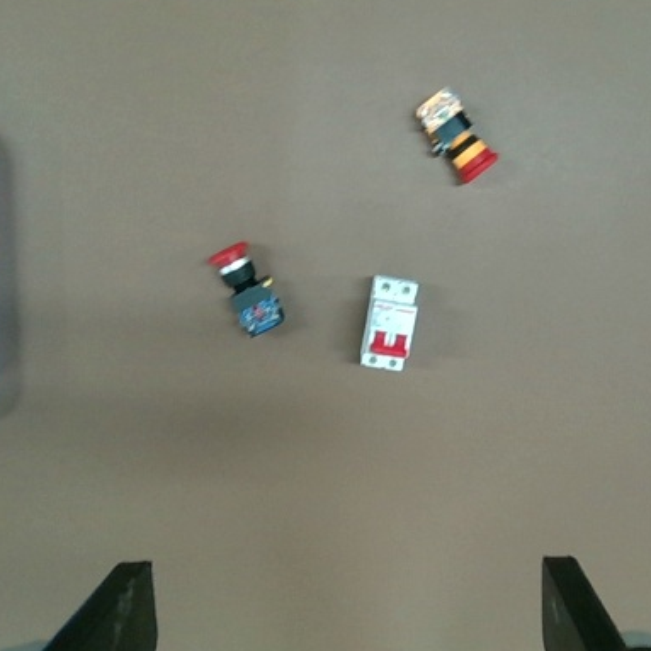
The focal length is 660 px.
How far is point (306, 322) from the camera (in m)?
0.601
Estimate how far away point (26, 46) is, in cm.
54.3
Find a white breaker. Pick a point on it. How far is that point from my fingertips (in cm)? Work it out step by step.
Where the fingertips would meet: pixel (348, 570), depth ≈ 16.4 cm
White breaker: pixel (393, 303), depth ≈ 54.4 cm
Forward = object depth - fingertip depth = 54.4 - 16.4 = 38.0 cm
Right of the fingertips ≈ 1.3 cm
Down from the fingertips ≈ -8.2 cm
Distance = √(forward² + right² + down²) = √(38.0² + 1.3² + (-8.2)²) = 38.9 cm
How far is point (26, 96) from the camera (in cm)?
55.0
